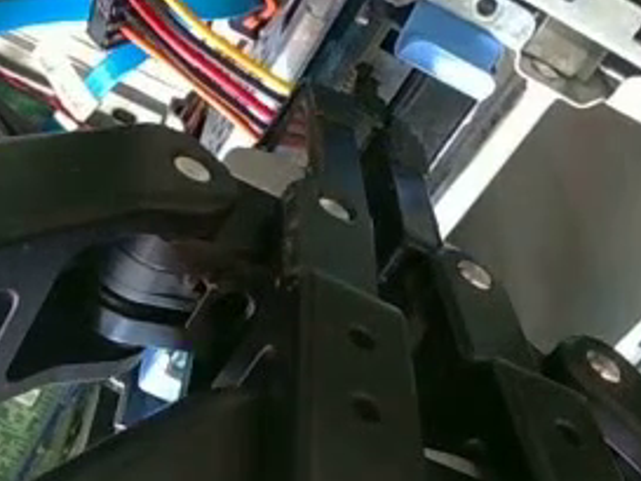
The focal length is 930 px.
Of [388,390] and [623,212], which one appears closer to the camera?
[388,390]

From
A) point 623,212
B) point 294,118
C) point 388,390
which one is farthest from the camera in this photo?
point 623,212

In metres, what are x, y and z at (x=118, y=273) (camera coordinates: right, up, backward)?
(-0.024, -0.004, -0.110)

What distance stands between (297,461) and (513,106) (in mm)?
100

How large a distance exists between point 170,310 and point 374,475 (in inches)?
1.72

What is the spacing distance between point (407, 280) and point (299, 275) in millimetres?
35

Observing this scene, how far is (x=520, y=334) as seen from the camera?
0.12m

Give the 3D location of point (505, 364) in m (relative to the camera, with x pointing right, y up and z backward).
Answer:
(0.021, -0.014, -0.109)

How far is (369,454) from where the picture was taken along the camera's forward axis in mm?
80

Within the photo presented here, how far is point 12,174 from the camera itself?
96 mm

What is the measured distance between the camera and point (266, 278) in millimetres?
116

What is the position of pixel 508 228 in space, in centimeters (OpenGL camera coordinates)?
(5.7, 0.4, -28.8)

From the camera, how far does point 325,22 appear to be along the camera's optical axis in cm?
16.1

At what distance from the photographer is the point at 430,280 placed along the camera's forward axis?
128mm

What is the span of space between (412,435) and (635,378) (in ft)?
0.17

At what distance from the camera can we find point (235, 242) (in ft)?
0.38

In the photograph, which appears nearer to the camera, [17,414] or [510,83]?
[510,83]

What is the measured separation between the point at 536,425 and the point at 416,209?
5.1cm

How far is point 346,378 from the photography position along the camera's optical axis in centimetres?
8.8

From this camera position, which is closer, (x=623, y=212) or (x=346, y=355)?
(x=346, y=355)

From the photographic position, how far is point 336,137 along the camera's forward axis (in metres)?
0.14

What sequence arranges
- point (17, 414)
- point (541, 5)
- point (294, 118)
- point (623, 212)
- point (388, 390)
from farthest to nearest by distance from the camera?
point (17, 414) > point (623, 212) > point (294, 118) > point (541, 5) > point (388, 390)

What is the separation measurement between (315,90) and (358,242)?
0.05 metres
